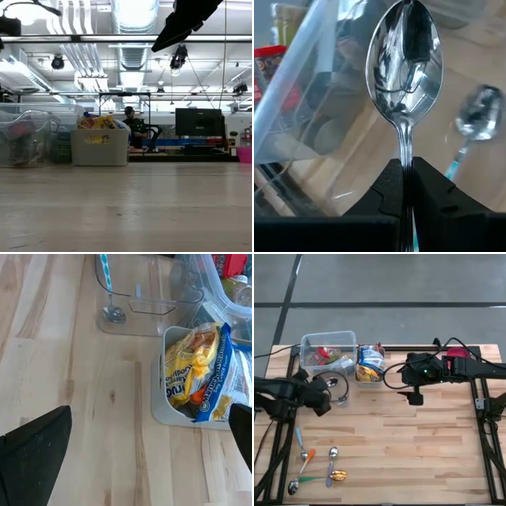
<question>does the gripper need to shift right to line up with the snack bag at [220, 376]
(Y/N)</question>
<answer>Y</answer>
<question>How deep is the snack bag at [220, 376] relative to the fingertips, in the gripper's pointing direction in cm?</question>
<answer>18.0 cm</answer>
